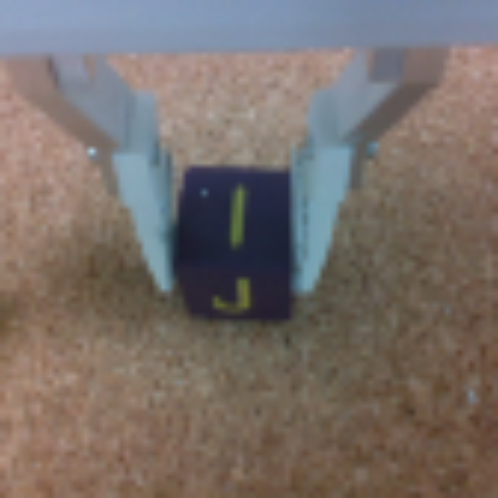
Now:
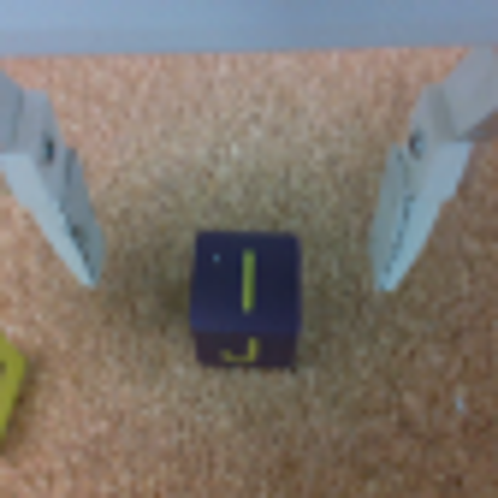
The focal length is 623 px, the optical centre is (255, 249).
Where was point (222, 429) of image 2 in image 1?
[201, 393]
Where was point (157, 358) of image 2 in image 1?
[139, 314]
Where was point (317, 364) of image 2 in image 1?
[314, 337]
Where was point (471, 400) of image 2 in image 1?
[485, 391]
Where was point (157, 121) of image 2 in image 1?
[172, 81]
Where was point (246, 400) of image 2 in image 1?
[230, 367]
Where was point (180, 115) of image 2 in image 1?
[197, 77]
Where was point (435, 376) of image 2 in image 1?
[446, 362]
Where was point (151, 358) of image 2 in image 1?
[133, 314]
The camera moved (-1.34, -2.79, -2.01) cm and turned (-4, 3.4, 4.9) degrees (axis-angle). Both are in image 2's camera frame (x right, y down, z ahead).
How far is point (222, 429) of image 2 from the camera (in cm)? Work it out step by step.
Same point in image 1: (201, 393)
Lens distortion: small
With the camera's turn undone = (201, 393) rotated by (4, -3.4, -4.9) degrees = (175, 354)
Disparity in y = 354 − 429 = -75 px
Pixels from centre = 354 − 249 = 105 px
Depth = (focal length × move down − pixels from centre × move ahead) / disparity = (623 × (-2.79) − 105 × (-2.01)) / (-75) = (-1738.17 − (-211.05)) / (-75) = -1527.12 / (-75) = 20.4 cm
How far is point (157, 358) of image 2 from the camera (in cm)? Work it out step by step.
Same point in image 1: (139, 314)
Lens distortion: small
With the camera's turn undone = (139, 314) rotated by (4, -3.4, -4.9) degrees = (105, 282)
Disparity in y = 282 − 358 = -76 px
Pixels from centre = 282 − 249 = 33 px
Depth = (focal length × move down − pixels from centre × move ahead) / disparity = (623 × (-2.79) − 33 × (-2.01)) / (-76) = (-1738.17 − (-66.33)) / (-76) = -1671.84 / (-76) = 22.0 cm
